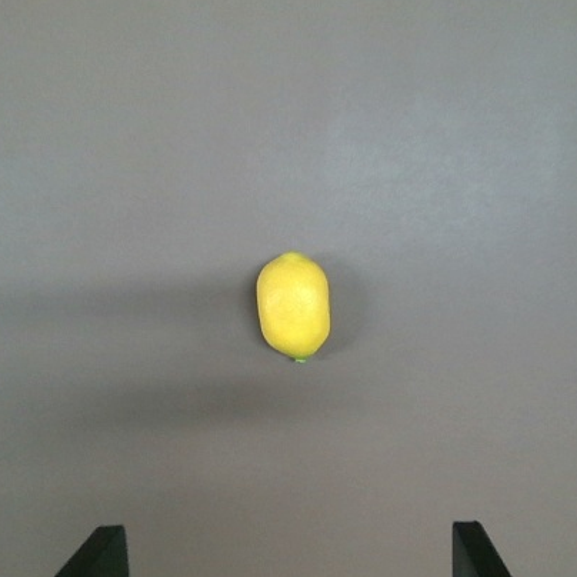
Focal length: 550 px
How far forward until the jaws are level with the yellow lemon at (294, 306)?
~27.4 centimeters

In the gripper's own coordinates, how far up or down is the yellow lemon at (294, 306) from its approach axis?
up by 4.6 centimeters

